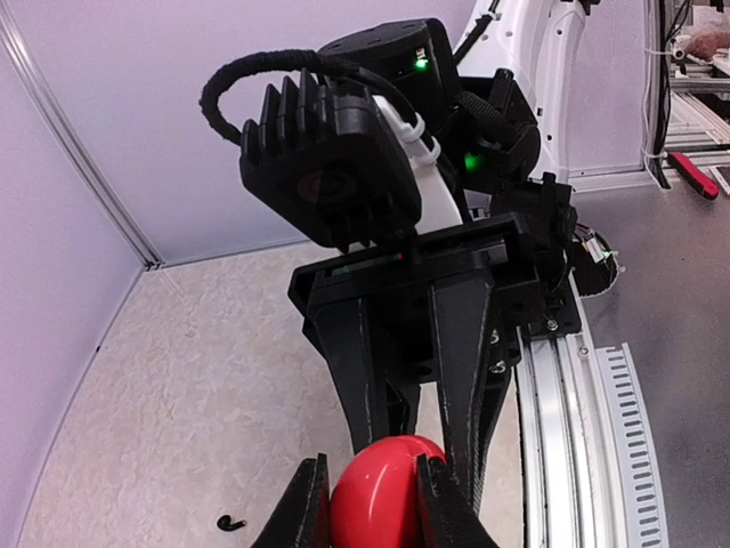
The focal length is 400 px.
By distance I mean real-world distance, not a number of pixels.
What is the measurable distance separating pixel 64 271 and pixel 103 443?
346 millimetres

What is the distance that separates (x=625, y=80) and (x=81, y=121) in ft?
3.123

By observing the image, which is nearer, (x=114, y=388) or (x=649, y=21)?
(x=649, y=21)

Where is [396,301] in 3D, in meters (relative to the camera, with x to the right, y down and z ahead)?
(0.011, 0.010, 0.144)

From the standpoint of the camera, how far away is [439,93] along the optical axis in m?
0.183

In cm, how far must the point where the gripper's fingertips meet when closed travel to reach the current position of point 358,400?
3.2

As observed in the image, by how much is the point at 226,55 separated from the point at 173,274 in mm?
427

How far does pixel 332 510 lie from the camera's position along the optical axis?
82 mm

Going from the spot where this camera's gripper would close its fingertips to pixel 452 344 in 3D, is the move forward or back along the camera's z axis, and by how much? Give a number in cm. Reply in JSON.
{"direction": "forward", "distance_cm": 2.5}

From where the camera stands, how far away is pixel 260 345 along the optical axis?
0.530 meters

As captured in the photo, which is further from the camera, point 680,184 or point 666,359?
point 680,184

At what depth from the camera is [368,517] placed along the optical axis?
7.7cm

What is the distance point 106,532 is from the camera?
368 millimetres

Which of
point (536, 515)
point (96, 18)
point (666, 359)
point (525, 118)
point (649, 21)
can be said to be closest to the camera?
point (525, 118)

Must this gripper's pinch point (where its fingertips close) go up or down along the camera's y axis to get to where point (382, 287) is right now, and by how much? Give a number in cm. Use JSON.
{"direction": "up", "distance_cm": 4.6}

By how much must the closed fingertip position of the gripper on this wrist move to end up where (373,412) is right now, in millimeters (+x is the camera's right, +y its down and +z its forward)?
(1, -8, 27)

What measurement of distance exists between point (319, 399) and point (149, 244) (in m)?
0.617

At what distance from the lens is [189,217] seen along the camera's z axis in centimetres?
75.9

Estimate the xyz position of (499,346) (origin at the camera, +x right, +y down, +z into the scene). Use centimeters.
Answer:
(4.9, 2.6, 14.2)

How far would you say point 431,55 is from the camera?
0.170m

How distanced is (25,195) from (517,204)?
786 mm

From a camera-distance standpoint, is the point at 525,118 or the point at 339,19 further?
the point at 339,19

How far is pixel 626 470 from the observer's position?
281 millimetres

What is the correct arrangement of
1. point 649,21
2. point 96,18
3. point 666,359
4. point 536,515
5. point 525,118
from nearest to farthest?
point 525,118 < point 536,515 < point 666,359 < point 649,21 < point 96,18

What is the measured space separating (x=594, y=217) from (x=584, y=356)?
0.238 meters

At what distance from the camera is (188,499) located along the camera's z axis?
38.6 centimetres

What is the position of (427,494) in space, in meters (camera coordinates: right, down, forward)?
(0.013, 0.046, 0.075)
